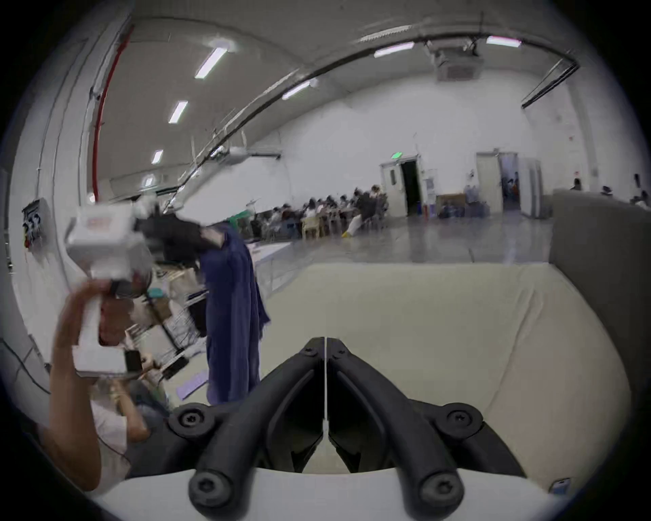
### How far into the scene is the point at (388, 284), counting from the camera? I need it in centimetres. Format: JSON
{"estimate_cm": 110.8}

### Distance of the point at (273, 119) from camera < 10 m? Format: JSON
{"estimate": true}

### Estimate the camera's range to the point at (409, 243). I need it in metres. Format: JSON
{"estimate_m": 3.649}

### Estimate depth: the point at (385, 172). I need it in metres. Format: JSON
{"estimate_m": 6.687}

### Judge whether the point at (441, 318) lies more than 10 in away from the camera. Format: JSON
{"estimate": true}

